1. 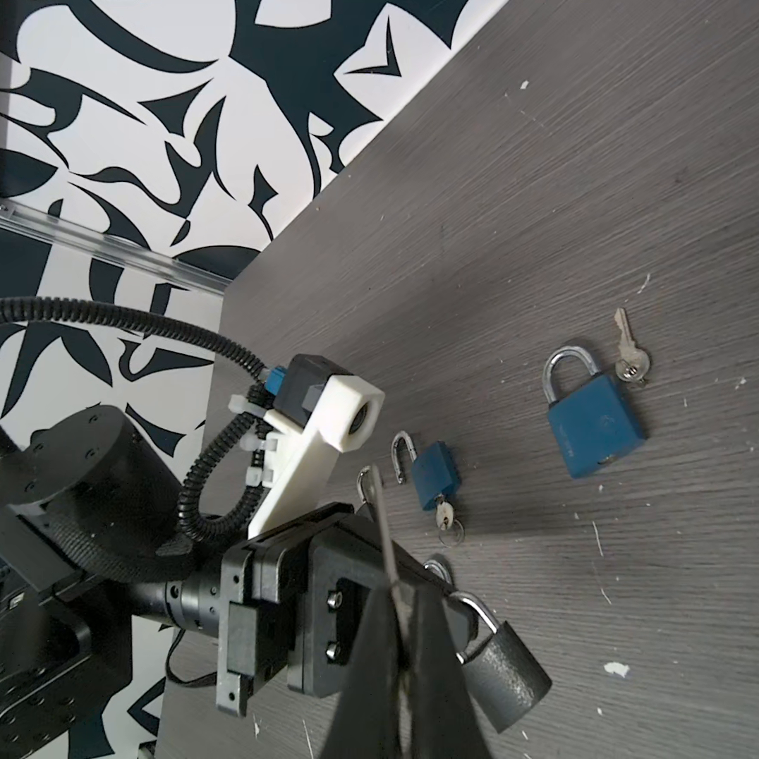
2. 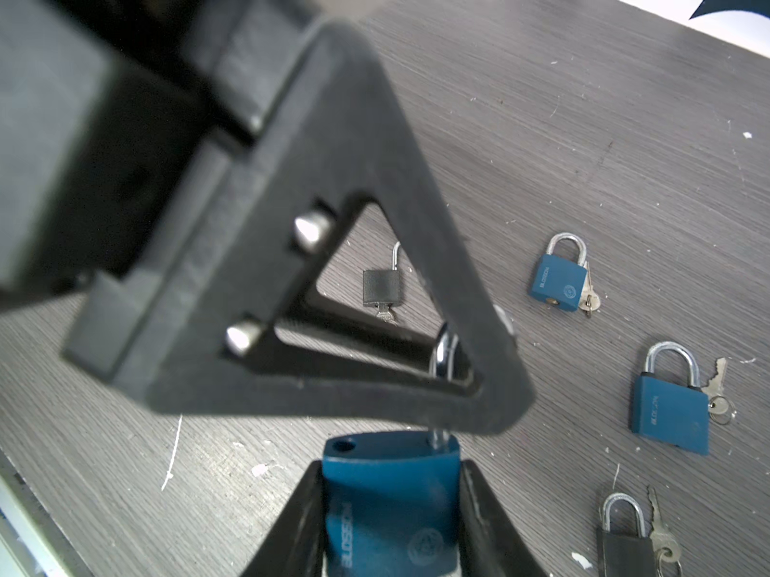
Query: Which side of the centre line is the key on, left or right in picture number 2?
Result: Right.
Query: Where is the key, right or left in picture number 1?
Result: Right.
